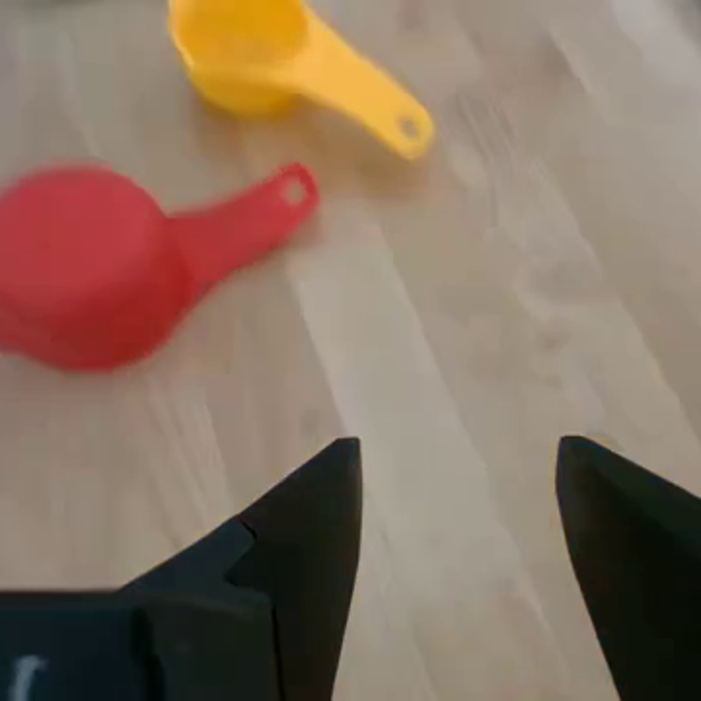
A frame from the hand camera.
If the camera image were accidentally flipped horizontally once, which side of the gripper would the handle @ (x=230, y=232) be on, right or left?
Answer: right
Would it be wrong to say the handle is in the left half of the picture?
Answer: no
